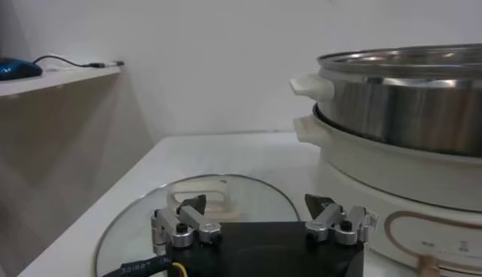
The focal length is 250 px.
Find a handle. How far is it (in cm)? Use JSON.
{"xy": [310, 86], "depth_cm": 29.6}
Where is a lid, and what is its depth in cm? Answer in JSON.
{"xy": [245, 200], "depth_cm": 41.2}
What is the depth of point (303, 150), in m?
0.58
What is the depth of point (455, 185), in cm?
21.8
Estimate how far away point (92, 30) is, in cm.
63.6
